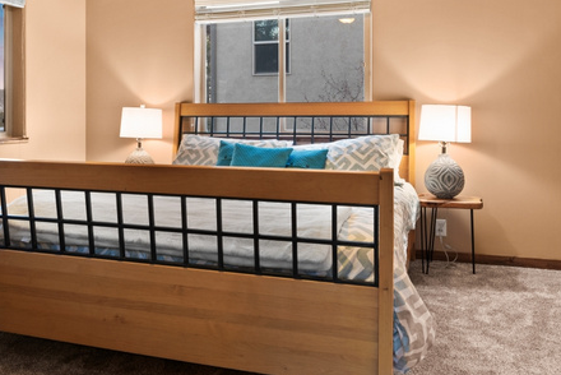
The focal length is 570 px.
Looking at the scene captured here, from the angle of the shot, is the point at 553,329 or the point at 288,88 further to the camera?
the point at 288,88

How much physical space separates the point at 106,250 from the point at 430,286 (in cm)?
220

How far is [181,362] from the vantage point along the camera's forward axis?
263cm

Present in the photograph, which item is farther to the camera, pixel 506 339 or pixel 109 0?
pixel 109 0

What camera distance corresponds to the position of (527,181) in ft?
13.8

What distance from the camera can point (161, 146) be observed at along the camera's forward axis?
5.05 metres

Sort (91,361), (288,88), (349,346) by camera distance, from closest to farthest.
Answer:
(349,346) < (91,361) < (288,88)

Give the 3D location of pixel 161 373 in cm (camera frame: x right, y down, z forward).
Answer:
(-51, 76, 251)

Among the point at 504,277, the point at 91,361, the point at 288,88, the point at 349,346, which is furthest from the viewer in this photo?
the point at 288,88

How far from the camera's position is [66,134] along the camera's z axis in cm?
497

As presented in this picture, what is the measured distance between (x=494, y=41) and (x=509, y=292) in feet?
5.84

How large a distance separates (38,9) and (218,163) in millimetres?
2043

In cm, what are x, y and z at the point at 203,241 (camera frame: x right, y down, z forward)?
(-31, 20, 228)

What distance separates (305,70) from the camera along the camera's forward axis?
4684mm

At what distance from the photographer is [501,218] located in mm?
4290

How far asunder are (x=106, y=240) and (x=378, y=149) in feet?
6.99

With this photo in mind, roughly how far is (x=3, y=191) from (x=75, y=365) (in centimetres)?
82

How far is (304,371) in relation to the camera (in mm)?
2104

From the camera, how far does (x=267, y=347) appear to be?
214cm

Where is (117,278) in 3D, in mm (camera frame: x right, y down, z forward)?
(-649, 348, 2303)

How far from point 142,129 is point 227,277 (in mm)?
2942

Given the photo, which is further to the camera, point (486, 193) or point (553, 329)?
point (486, 193)

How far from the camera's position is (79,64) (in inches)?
201
